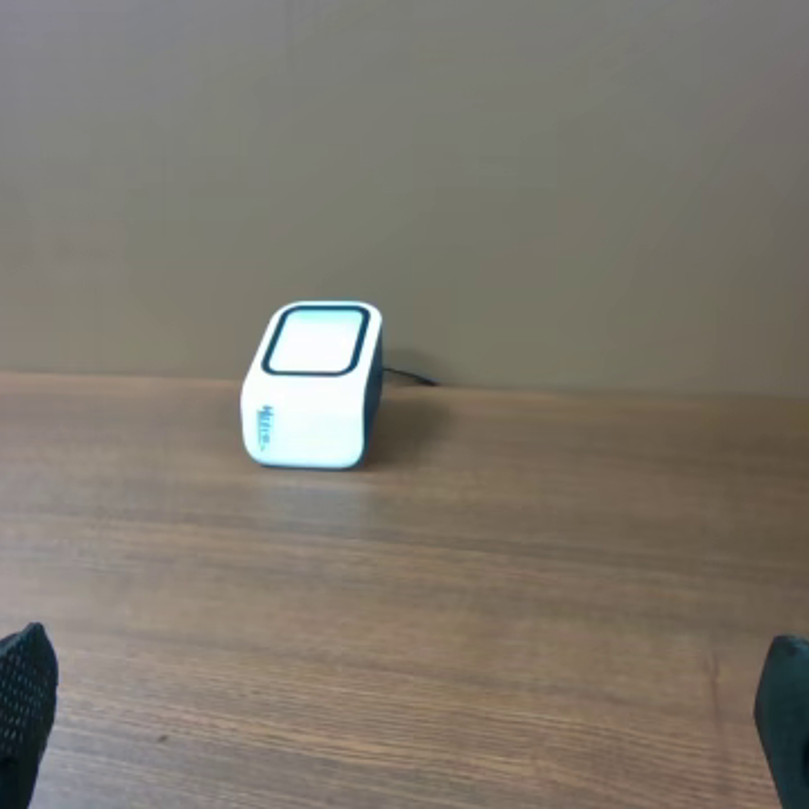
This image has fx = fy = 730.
Input: How far off is the white barcode scanner from the hand's fingertips? Answer in centimeters. Number only.
Output: 43.6
